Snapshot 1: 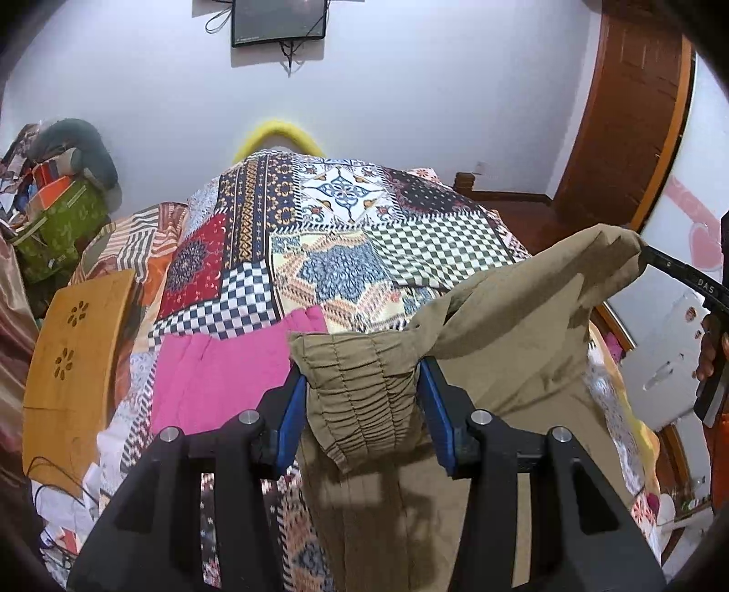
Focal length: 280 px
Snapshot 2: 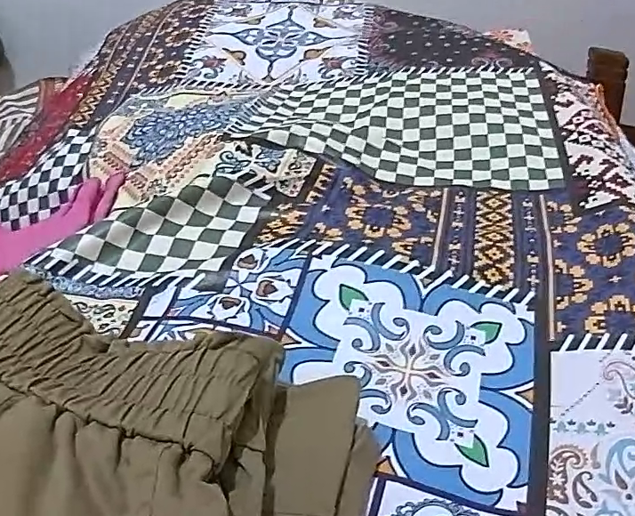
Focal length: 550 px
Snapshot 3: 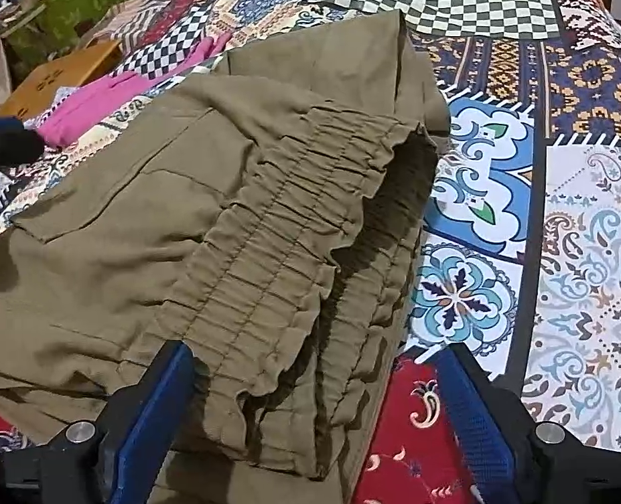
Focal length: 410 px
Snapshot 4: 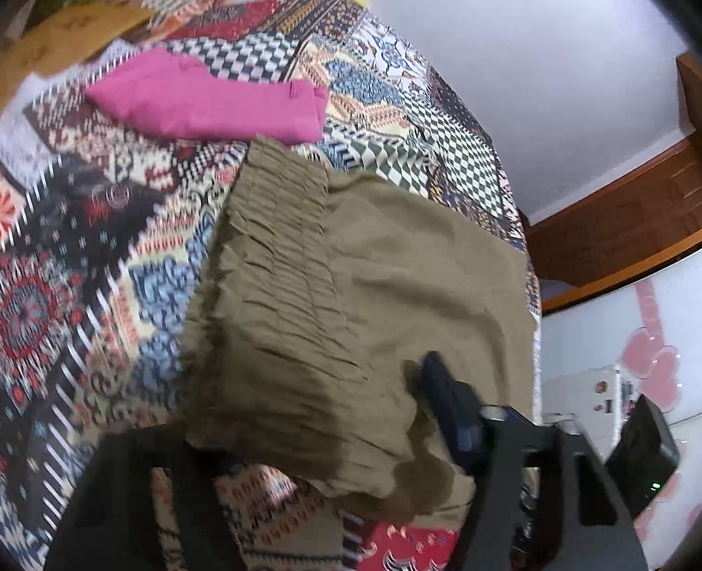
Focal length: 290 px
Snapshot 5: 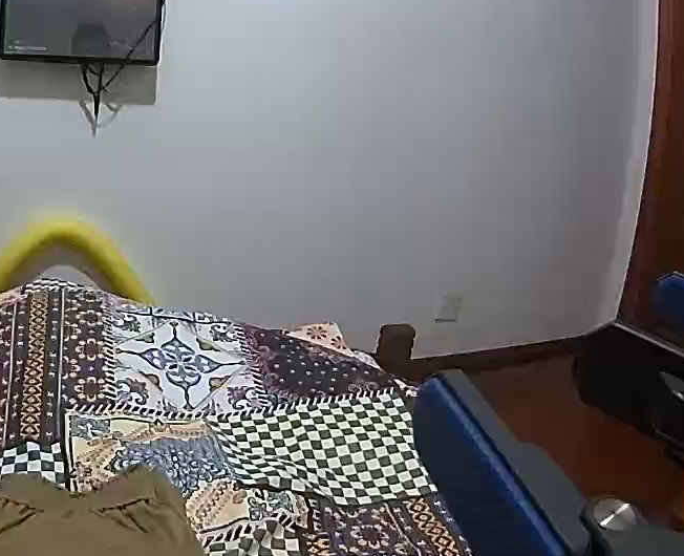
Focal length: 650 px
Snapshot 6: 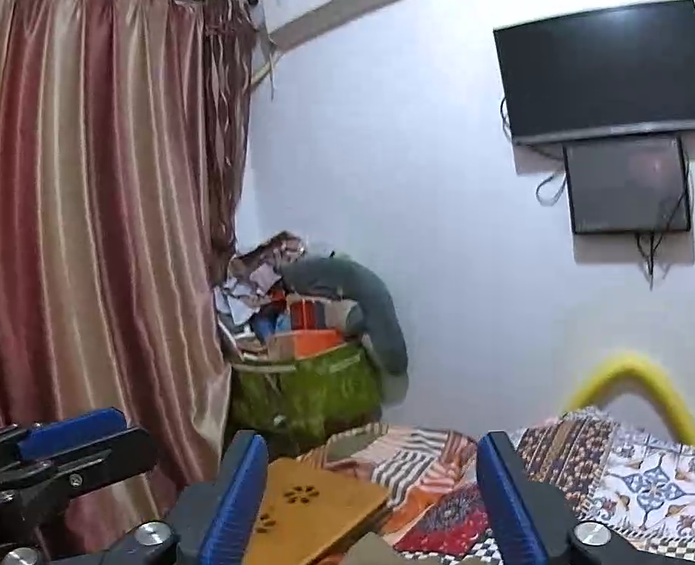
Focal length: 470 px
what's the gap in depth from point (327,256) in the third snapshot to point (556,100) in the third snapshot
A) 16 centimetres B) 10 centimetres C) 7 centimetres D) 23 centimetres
B)
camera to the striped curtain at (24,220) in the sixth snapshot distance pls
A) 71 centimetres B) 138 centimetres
B)
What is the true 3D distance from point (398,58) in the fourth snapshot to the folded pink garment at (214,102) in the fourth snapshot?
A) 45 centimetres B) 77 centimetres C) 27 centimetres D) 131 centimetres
A)
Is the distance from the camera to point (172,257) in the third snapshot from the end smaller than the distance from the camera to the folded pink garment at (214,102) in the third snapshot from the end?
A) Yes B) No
A)
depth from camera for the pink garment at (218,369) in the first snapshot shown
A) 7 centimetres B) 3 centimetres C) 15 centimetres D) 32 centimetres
D)
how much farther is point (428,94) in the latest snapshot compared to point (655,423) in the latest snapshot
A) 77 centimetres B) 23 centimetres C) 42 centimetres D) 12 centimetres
C)
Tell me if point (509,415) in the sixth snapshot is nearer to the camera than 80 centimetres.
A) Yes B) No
B)
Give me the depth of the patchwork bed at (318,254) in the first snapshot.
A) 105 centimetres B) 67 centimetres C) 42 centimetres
C)
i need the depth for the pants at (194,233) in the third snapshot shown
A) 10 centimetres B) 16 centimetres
B)
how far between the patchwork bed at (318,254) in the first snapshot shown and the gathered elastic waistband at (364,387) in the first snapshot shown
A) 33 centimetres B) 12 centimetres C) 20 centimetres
A)
